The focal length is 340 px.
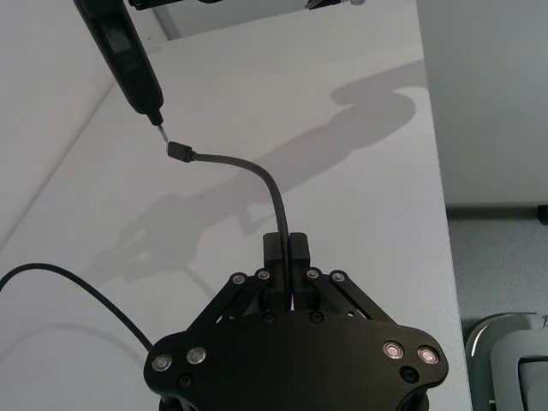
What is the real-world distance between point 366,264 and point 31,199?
49.1 cm

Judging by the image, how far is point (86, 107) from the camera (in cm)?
62.3

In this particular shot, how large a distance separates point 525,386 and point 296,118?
0.657m

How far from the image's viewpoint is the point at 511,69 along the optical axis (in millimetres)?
793

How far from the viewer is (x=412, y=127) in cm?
38.6

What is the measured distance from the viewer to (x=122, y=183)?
0.475 m

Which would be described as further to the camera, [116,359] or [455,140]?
[455,140]

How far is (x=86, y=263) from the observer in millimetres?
385

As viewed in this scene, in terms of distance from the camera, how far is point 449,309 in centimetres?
25.3

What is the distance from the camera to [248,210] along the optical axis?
37.6cm

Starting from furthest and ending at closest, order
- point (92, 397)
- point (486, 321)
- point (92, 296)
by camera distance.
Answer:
1. point (486, 321)
2. point (92, 296)
3. point (92, 397)

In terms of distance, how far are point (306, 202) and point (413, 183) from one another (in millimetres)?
109

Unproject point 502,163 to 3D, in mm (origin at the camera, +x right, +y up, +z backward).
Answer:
(674, 127, -982)

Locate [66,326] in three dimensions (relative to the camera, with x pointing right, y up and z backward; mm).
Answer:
(-207, -120, -334)

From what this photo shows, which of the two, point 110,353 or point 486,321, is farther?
point 486,321

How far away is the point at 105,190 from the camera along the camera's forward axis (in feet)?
1.553

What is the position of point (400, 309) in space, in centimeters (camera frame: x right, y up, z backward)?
(9.9, -8.0, -26.2)

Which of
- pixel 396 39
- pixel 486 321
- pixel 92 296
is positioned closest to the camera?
pixel 92 296

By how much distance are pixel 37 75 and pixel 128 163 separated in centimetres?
20.9

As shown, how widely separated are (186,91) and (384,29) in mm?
351

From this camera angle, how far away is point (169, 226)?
394 millimetres

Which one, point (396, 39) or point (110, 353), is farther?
point (396, 39)

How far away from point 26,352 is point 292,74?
49.0 centimetres
